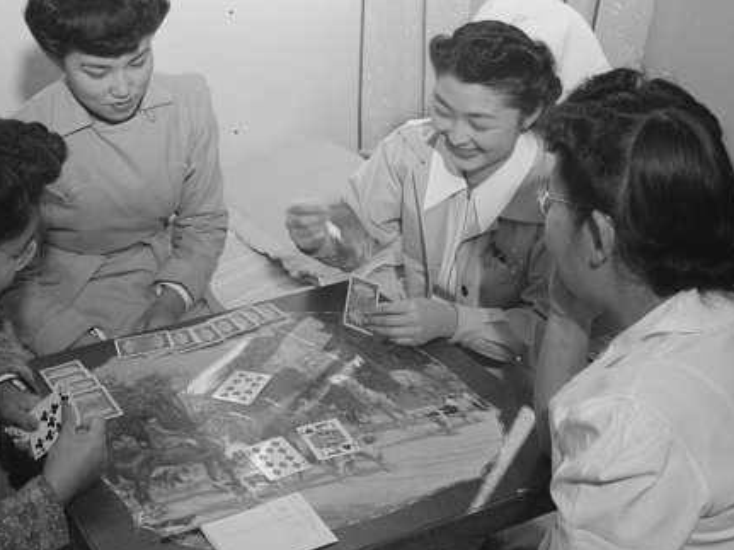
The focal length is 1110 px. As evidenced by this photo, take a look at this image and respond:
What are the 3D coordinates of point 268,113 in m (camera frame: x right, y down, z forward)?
(-0.16, -0.27, 1.81)

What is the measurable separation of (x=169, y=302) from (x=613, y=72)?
2.64ft

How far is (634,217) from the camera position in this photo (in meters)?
1.44

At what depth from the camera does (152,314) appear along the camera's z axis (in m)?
1.85

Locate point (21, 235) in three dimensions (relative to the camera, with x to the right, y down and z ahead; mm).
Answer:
(-492, -56, 1564)

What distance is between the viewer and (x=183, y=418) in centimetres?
173

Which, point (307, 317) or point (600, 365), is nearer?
point (600, 365)

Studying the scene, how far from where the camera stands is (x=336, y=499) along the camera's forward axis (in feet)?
5.36

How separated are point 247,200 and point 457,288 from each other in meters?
0.38

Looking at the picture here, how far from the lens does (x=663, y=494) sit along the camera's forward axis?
136 cm

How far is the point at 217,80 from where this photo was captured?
1777 millimetres

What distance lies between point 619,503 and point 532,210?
574mm

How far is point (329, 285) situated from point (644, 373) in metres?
0.66

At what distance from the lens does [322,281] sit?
1901 millimetres

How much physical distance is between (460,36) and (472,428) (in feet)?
2.04

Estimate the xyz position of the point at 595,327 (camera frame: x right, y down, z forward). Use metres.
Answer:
(0.35, 0.08, 1.71)

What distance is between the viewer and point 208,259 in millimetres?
1842

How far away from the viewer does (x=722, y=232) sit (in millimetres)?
1463

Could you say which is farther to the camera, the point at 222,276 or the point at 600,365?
the point at 222,276

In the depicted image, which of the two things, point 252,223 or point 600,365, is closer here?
point 600,365

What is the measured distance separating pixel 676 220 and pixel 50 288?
98 centimetres
